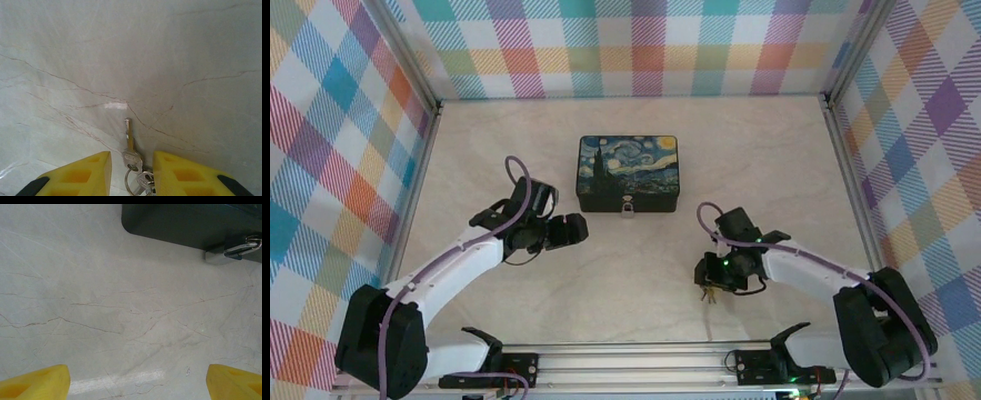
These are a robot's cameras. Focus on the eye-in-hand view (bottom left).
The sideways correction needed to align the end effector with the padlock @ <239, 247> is 103 mm right.
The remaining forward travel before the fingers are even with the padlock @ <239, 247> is 112 mm.
